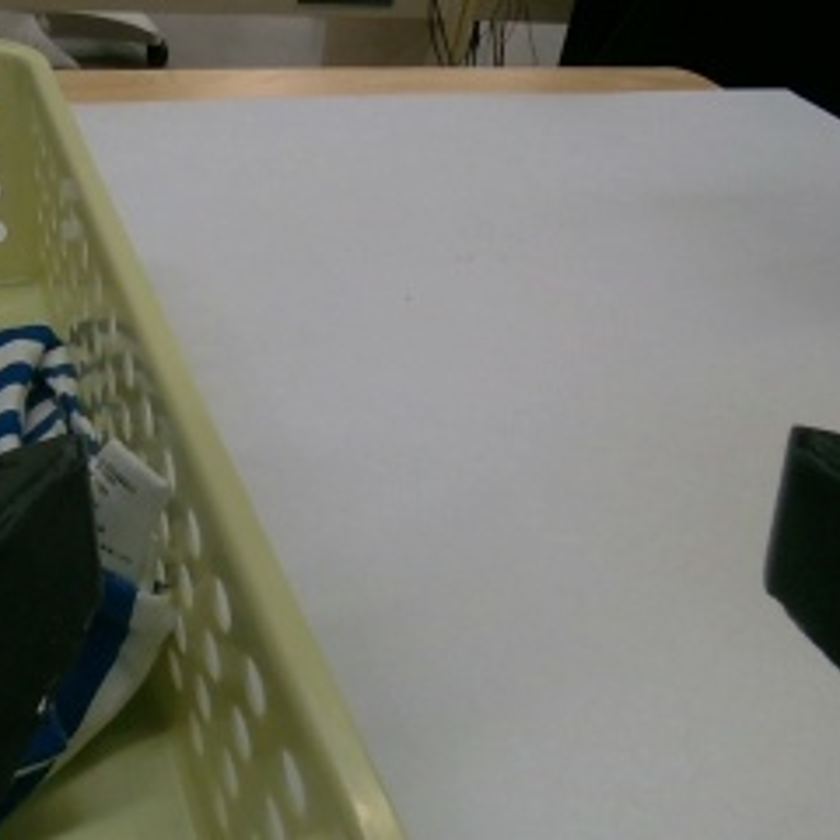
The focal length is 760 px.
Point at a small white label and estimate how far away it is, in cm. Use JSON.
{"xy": [127, 488], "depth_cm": 14.2}
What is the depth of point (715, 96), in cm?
59.0
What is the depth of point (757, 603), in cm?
22.8
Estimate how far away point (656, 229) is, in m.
0.398
